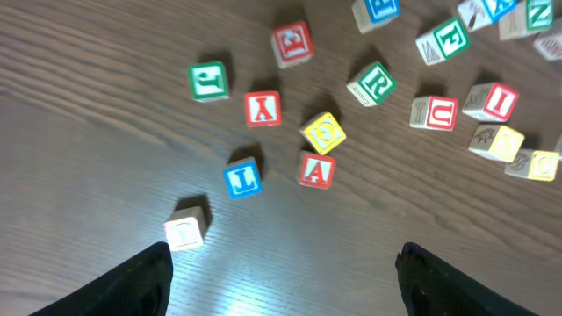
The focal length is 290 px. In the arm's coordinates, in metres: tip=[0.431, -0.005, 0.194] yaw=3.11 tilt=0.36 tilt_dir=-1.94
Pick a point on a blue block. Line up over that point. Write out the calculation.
Blue block: pixel (241, 175)
Where the gripper would land: (259, 173)
Error right in the image: about -0.017 m
Error up in the image: about -0.002 m
Image right, in the arm's axes = (cos(yaw), sin(yaw)) = (cos(3.11), sin(3.11)) = (-1.000, 0.032)
Image up, in the arm's axes = (-sin(yaw), cos(yaw)) = (-0.032, -1.000)
Move = error right * image right + error up * image up = -0.017 * (-1.000, 0.032) + (-0.002) * (-0.032, -1.000) = (0.017, 0.001) m
New position = tip + move = (0.431, -0.005) + (0.017, 0.001) = (0.448, -0.004) m
Length of the move = sqrt(0.017^2 + 0.001^2) = 0.017 m
Lined up to begin with (within 0.02 m)? 0.017 < 0.02, so yes
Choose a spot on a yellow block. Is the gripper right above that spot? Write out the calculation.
Yellow block: pixel (325, 134)
Where the gripper would land: (259, 173)
Error right in the image: about 0.061 m
Error up in the image: about 0.036 m
Image right, in the arm's axes = (cos(yaw), sin(yaw)) = (cos(3.11), sin(3.11)) = (-1.000, 0.032)
Image up, in the arm's axes = (-sin(yaw), cos(yaw)) = (-0.032, -1.000)
Move = error right * image right + error up * image up = 0.061 * (-1.000, 0.032) + 0.036 * (-0.032, -1.000) = (-0.062, -0.034) m
New position = tip + move = (0.431, -0.005) + (-0.062, -0.034) = (0.369, -0.039) m
Length of the move = sqrt((-0.062)^2 + (-0.034)^2) = 0.071 m
Lined up (within 0.02 m)? 0.071 >= 0.02, so no
